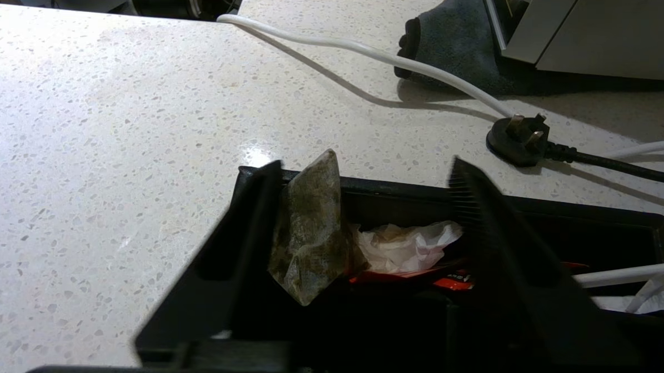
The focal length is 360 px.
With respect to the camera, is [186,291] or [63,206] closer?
[186,291]

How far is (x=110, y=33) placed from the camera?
311 millimetres

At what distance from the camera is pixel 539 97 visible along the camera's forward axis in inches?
11.37

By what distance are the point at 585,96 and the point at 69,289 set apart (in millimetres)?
389

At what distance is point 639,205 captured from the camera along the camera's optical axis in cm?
24.2

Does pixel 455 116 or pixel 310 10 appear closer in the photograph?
pixel 455 116

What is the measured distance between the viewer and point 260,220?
9.2 cm

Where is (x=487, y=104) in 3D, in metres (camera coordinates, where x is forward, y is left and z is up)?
(0.266, -0.118, 0.062)

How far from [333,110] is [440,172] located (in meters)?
0.091

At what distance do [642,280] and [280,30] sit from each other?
28.6 centimetres

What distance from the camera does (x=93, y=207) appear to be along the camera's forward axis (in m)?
0.220

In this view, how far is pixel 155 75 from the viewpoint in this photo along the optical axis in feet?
0.931

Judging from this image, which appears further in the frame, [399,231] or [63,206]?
[63,206]

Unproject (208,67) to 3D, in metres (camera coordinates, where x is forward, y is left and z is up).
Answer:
(0.288, 0.100, 0.096)

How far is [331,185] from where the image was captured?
0.121 metres

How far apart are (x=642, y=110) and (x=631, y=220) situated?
0.221 metres

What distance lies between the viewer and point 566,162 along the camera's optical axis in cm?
24.6

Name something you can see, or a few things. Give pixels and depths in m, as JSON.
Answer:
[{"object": "black compartmented box", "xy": [594, 217], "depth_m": 0.132}]
